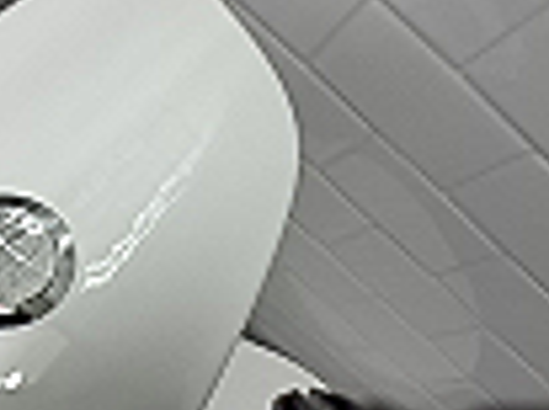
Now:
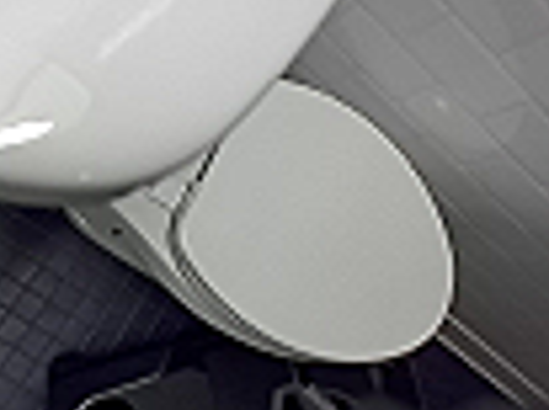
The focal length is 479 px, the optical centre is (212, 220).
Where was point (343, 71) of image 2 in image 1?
[285, 323]
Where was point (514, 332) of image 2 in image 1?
out of view
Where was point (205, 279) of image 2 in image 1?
out of view
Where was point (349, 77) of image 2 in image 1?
[291, 327]
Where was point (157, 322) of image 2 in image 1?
out of view
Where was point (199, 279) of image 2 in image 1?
out of view
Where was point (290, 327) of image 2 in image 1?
out of view
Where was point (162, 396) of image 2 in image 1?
out of view
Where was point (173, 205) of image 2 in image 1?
out of view
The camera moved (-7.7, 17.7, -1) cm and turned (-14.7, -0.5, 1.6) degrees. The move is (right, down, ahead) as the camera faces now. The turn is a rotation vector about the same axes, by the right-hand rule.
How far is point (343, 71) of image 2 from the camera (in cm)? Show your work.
In image 1: (285, 323)
Lens distortion: small
Without the rotation = (285, 323) rotated by (14.7, 0.5, -1.6) degrees = (289, 197)
Parallax in y = 197 - 71 = 126 px
Pixels from centre = 197 - 220 = -23 px
Depth = (focal length * move down - pixels from centre * move ahead) / parallax = (479 * 17.7 - (-23) * (-1)) / 126 = (8478.3 - 23) / 126 = 8455.3 / 126 = 67.1 cm
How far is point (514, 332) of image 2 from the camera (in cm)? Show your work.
In image 1: out of view, so can't triangulate
Depth ≈ 101.7 cm
